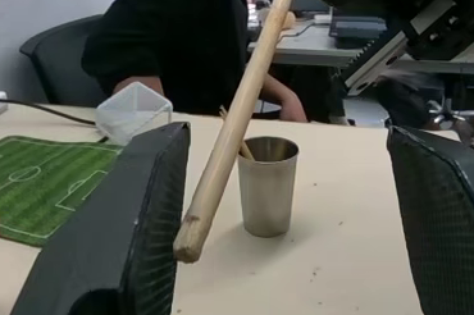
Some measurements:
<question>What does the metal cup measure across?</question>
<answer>0.052 m</answer>
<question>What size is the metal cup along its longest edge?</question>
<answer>0.099 m</answer>
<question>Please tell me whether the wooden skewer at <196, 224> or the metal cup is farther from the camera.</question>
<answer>The metal cup</answer>
